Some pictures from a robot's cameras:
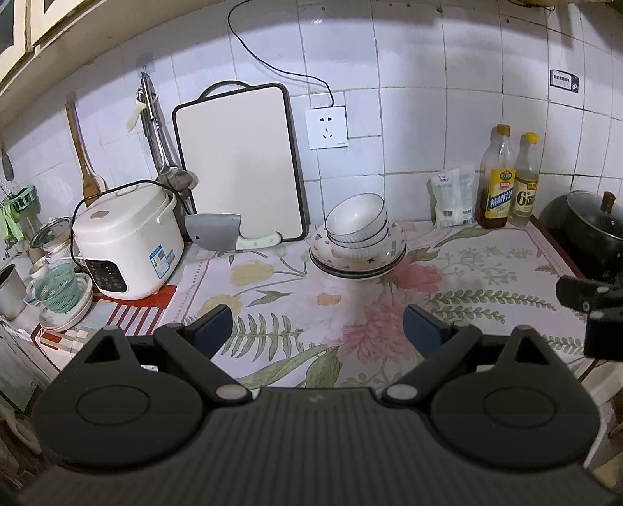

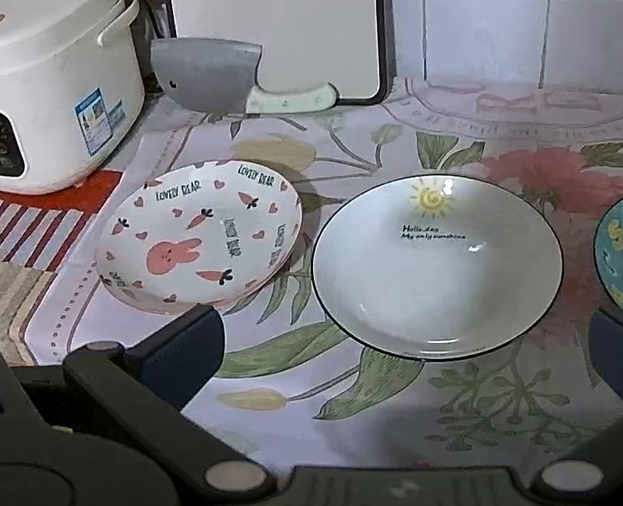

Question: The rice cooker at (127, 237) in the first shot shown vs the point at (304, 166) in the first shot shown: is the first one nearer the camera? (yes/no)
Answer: Yes.

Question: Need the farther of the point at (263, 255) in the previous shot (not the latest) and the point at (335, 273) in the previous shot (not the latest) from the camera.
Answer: point at (263, 255) in the previous shot (not the latest)

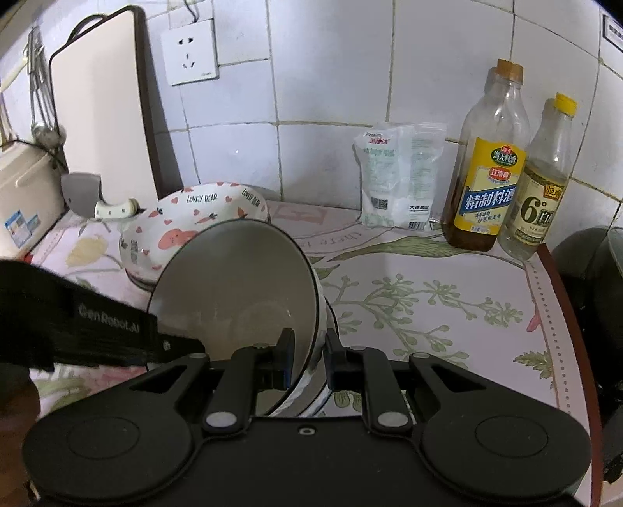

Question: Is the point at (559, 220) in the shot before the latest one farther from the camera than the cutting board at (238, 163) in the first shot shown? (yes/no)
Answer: No.

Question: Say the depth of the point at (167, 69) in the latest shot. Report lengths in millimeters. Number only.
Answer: 321

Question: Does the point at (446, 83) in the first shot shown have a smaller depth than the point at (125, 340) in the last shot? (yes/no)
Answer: No.

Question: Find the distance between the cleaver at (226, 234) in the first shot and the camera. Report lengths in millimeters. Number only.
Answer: 702

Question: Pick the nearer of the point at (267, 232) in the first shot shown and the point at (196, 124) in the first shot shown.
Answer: point at (196, 124) in the first shot shown

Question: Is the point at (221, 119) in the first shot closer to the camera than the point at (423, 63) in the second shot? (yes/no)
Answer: Yes.

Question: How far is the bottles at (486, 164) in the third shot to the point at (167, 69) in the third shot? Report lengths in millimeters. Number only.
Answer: 456

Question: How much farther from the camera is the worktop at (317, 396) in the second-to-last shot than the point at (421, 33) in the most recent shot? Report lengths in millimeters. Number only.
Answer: 190

